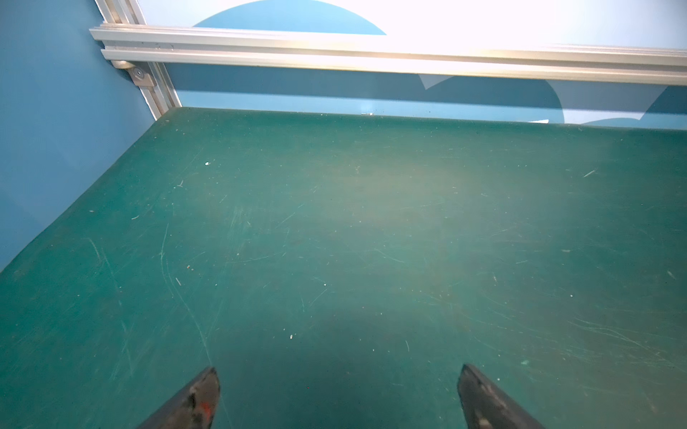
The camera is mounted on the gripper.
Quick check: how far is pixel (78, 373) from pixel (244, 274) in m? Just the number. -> 0.106
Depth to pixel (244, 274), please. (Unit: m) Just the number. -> 0.188
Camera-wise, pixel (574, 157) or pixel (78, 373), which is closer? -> pixel (78, 373)
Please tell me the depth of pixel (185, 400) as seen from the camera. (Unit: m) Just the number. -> 0.073
